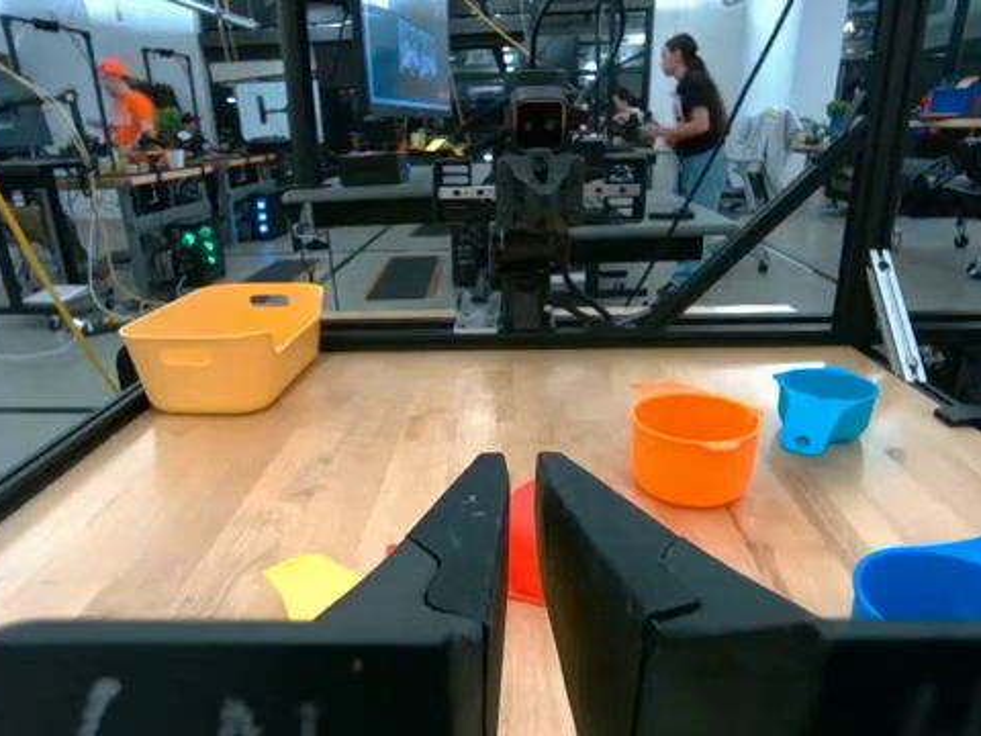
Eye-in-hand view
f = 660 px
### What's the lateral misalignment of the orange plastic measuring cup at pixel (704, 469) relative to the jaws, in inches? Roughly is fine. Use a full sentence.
To line the gripper up with the orange plastic measuring cup at pixel (704, 469), it needs to move 5 in to the right.

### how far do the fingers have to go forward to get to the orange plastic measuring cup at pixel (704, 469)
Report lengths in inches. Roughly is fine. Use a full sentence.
In the pointing direction, the distance still to close between the jaws and the orange plastic measuring cup at pixel (704, 469) is 11 in.

